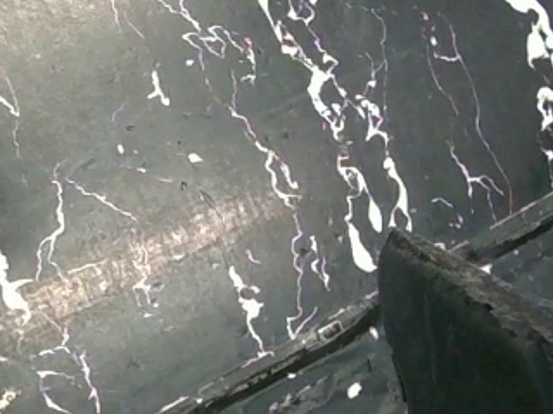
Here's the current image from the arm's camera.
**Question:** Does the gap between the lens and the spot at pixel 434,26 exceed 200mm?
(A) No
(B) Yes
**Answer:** (B) Yes

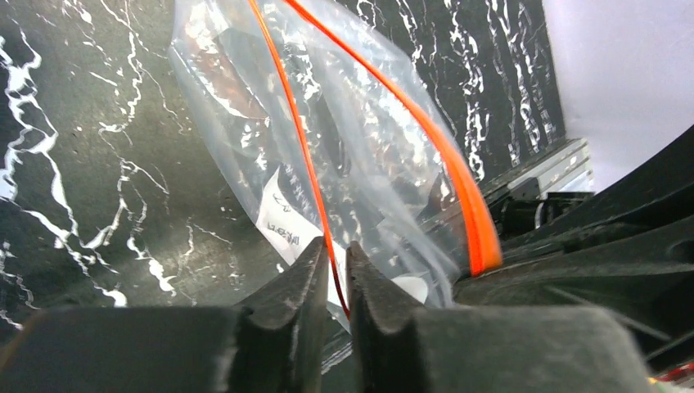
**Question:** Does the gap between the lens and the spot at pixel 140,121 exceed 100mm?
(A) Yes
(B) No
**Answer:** (A) Yes

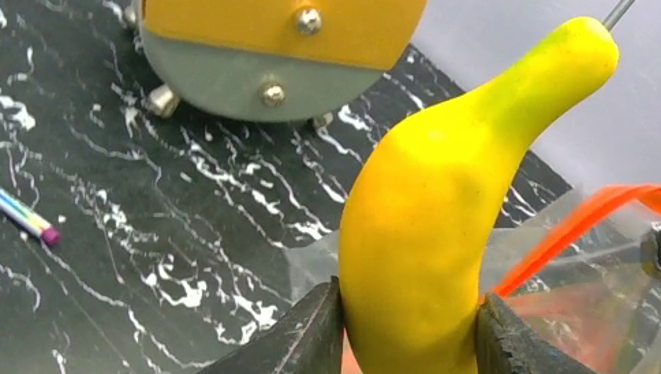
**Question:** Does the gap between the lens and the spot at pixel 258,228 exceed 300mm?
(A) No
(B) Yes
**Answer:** (B) Yes

